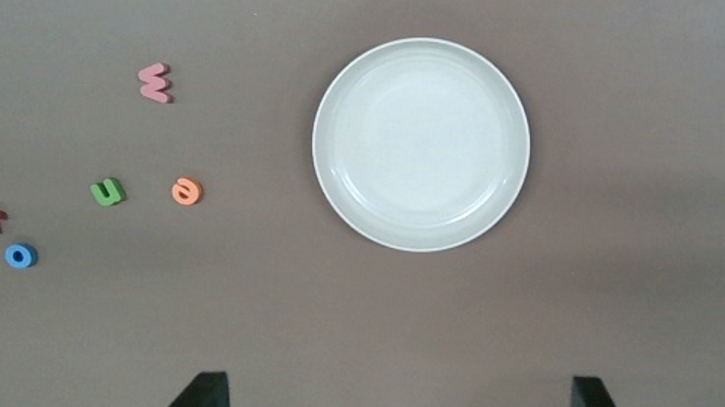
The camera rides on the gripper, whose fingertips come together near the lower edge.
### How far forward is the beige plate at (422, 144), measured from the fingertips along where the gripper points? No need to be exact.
40cm

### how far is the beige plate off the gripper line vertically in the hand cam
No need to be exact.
5cm up

